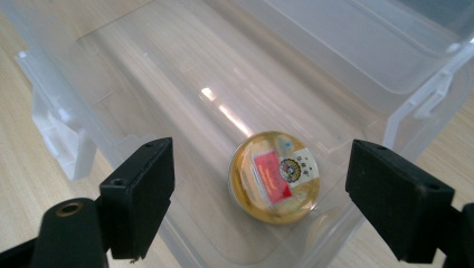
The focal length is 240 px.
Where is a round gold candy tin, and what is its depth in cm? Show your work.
Location: (274, 173)
Edge pixels: (274, 132), (274, 223)
Size in pixels = 223 - 132 = 91 px
Physical size: about 7.1 cm
Distance from the camera = focal length * physical size / size in pixels = 240 * 7.1 / 91 = 18.7 cm
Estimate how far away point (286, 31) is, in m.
0.291
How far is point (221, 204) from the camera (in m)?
0.206
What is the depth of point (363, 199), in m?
0.087
